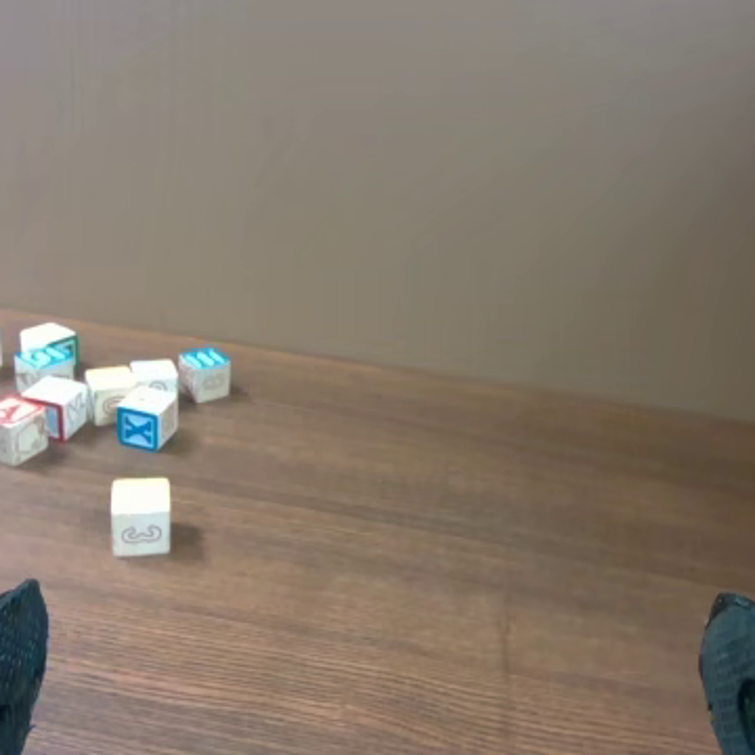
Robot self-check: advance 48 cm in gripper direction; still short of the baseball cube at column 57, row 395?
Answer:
No.
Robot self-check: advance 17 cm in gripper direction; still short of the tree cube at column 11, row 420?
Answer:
Yes.
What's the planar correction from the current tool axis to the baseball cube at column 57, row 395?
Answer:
Move the gripper 21.4 cm to the left and 12.8 cm down.
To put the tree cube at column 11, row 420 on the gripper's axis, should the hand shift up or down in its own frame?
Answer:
In the end effector's frame, pointing straight at the tree cube at column 11, row 420 requires the gripper to move down.
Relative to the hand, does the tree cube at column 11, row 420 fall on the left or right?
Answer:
Left, as far as I can tell.
